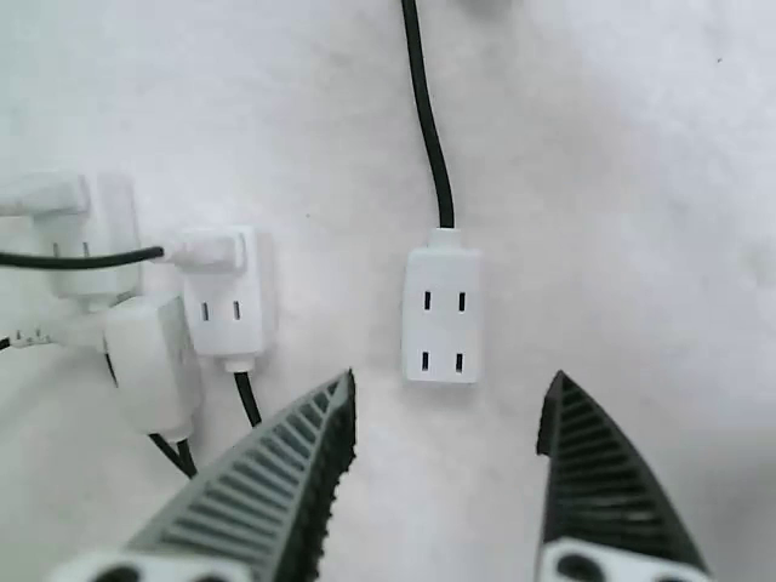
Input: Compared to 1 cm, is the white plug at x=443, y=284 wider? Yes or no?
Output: yes
